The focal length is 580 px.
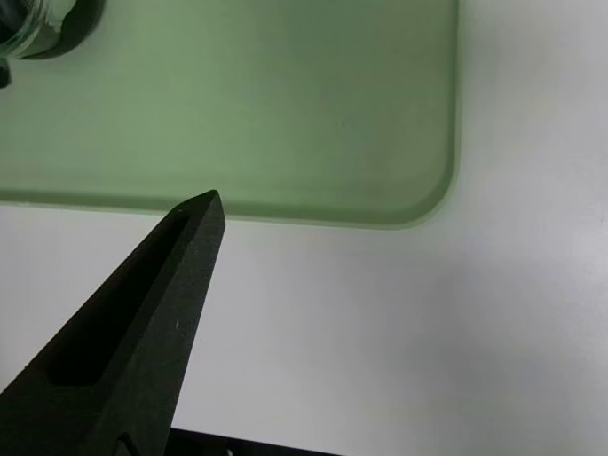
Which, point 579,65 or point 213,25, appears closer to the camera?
point 579,65

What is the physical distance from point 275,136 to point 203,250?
192mm

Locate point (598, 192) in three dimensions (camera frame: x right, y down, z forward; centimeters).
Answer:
(13.8, -1.7, 25.5)

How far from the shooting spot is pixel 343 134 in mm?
294

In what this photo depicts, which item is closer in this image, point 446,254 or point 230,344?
point 446,254

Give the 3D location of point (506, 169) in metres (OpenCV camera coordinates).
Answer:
(0.098, -0.028, 0.269)

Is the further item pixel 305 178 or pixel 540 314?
pixel 305 178

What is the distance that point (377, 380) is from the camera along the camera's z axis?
31.5 cm

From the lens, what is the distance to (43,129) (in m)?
0.358

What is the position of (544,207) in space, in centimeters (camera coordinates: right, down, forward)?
(11.6, -1.0, 26.6)

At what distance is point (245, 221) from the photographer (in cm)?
32.5

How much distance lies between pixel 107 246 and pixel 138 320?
0.280 metres

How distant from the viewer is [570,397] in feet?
0.909

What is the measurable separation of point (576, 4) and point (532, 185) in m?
0.084

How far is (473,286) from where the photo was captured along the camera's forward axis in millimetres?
285

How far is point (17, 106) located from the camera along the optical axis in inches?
14.26

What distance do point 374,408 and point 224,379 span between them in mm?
92

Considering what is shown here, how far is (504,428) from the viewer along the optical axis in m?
0.294

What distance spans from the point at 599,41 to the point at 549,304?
126 millimetres

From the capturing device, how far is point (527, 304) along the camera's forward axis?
27.6 cm

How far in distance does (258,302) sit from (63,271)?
128 millimetres

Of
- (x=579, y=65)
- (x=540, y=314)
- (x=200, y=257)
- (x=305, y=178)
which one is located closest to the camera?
(x=200, y=257)

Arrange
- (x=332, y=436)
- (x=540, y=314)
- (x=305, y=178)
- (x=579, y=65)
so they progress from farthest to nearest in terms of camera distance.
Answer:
(x=332, y=436)
(x=305, y=178)
(x=540, y=314)
(x=579, y=65)
